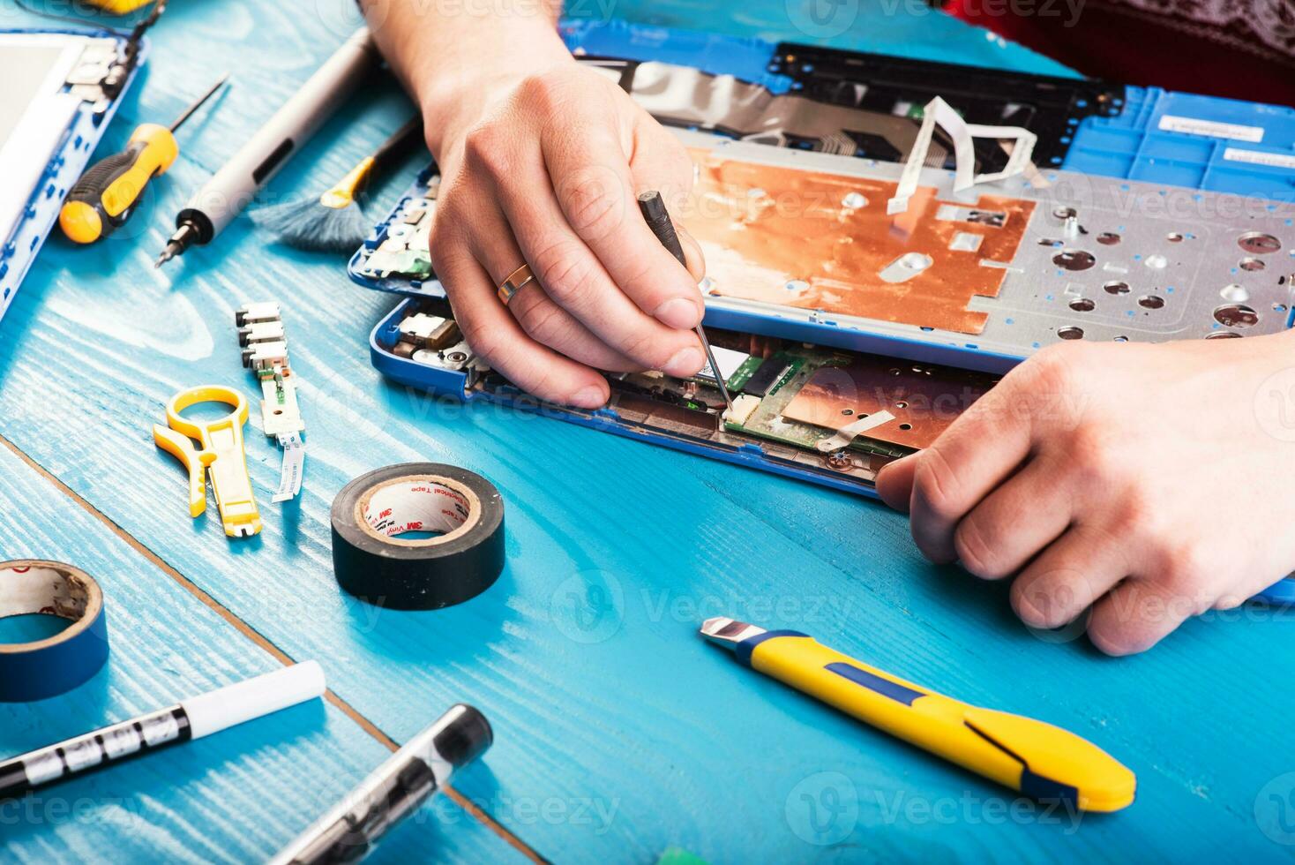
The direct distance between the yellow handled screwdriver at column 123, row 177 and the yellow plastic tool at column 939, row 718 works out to 45.3 centimetres.
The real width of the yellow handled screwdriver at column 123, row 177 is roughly 2.4 centimetres.
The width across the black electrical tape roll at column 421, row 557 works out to 5.8 centimetres.
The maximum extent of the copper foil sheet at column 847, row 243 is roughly 13.5 centimetres.
